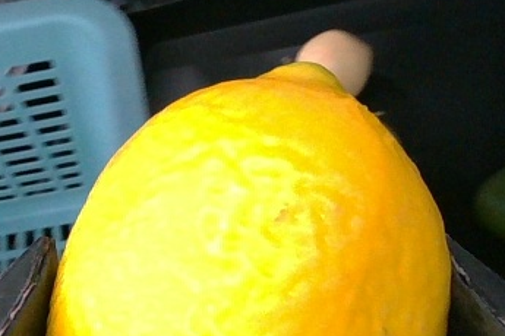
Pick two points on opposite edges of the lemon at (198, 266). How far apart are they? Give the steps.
True size: about 5.5 cm
Endpoints: (59, 266), (450, 266)
Size in the image = 450 - 59 = 391 px
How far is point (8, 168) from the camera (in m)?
0.377
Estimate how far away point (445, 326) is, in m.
0.082
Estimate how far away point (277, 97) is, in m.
0.082
